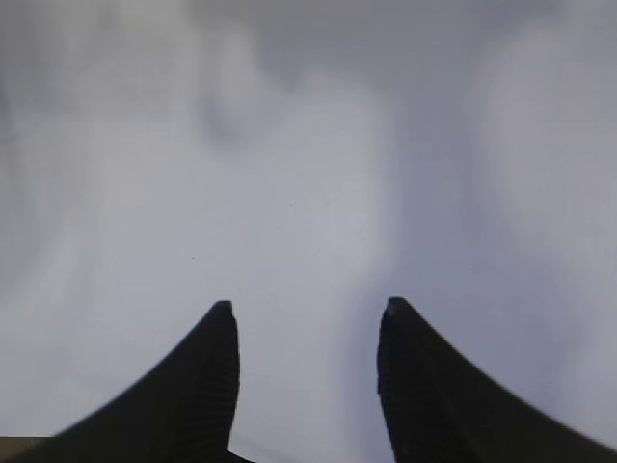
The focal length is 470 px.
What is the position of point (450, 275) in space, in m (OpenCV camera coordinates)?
(0.079, 0.035, 0.268)

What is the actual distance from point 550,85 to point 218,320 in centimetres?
20.5

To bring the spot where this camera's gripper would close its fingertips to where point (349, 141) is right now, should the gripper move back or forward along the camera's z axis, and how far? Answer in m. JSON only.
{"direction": "forward", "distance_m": 0.127}

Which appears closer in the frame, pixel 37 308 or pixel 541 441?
pixel 541 441

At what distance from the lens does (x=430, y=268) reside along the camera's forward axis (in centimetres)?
26.7

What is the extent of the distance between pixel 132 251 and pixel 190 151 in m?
0.073

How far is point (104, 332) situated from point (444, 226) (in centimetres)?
22.1

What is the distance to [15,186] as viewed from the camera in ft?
0.906

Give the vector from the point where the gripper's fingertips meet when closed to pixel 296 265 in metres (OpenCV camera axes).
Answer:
(-0.007, 0.005, 0.154)

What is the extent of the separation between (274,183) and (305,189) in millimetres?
17

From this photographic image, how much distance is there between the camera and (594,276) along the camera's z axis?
0.259 meters

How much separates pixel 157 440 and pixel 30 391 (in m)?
0.326

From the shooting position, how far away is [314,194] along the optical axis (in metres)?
0.260

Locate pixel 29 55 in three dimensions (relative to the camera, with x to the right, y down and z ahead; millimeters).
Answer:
(-148, -83, 251)

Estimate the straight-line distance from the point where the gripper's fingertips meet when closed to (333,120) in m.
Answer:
0.145

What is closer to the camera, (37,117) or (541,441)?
(541,441)

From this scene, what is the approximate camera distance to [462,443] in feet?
0.215

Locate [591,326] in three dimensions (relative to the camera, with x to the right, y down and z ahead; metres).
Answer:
(0.158, 0.064, 0.269)

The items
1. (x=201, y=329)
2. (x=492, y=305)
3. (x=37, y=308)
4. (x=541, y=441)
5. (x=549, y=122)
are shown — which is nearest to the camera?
(x=541, y=441)

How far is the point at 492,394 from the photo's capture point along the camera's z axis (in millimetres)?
77

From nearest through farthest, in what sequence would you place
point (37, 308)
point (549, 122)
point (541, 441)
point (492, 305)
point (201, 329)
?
point (541, 441) < point (201, 329) < point (549, 122) < point (492, 305) < point (37, 308)

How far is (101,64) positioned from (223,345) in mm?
205

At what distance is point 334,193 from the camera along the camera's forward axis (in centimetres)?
25.8

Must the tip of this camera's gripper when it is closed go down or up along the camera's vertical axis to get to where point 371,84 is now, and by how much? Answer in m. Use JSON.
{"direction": "up", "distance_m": 0.090}

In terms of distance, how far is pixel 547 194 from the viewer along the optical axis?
24.7 centimetres

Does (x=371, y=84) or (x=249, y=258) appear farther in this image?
(x=249, y=258)

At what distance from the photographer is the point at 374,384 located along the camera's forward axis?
297mm
